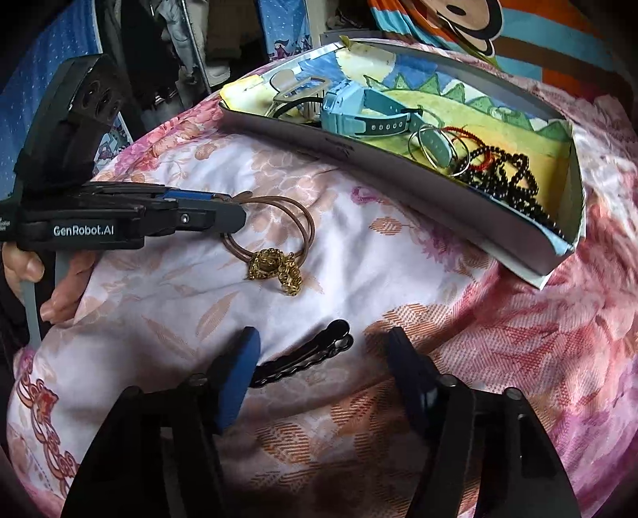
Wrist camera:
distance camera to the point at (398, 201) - 15.1 cm
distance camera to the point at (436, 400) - 6.6 cm
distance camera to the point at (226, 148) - 20.5 cm
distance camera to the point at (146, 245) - 16.2 cm
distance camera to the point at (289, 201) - 15.6 cm
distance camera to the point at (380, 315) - 12.6 cm
